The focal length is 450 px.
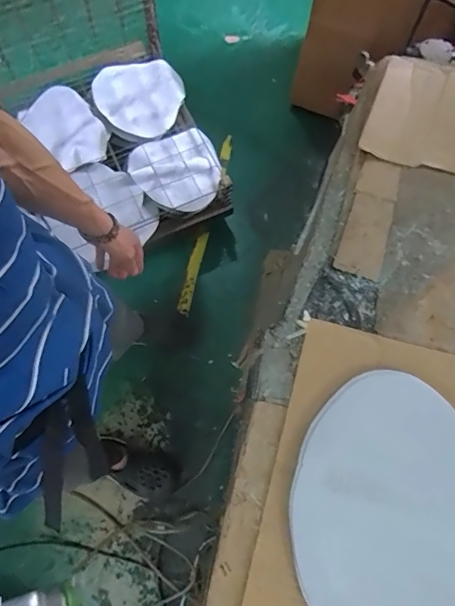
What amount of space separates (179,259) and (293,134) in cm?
74.1

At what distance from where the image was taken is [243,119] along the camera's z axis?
6.401 ft

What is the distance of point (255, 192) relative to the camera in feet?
5.908

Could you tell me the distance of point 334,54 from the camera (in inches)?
62.94

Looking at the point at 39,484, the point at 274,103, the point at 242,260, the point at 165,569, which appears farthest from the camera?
the point at 274,103

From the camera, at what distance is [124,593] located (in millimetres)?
1263

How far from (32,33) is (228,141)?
0.753 m

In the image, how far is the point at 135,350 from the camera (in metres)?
1.497

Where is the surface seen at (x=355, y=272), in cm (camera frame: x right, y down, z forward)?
(22.7, -5.4, 79.7)

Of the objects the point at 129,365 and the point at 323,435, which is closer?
the point at 323,435

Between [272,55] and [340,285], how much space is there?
5.127ft

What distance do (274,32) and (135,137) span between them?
3.536ft

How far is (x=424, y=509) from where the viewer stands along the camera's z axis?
614 mm

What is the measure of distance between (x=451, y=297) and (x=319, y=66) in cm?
126.8

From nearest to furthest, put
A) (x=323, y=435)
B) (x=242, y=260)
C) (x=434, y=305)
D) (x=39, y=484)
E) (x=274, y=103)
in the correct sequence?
(x=39, y=484)
(x=323, y=435)
(x=434, y=305)
(x=242, y=260)
(x=274, y=103)

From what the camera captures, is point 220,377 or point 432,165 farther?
point 220,377

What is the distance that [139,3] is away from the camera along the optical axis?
1.528 meters

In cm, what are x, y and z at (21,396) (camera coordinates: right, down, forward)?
(-19.9, 9.1, 43.5)

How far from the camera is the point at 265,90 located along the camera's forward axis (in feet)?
6.393

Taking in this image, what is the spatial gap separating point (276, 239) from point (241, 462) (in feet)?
3.495

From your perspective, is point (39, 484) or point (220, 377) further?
point (220, 377)

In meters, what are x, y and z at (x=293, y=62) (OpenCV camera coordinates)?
(0.279, -1.022, 1.915)

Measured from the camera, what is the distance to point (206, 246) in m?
1.660
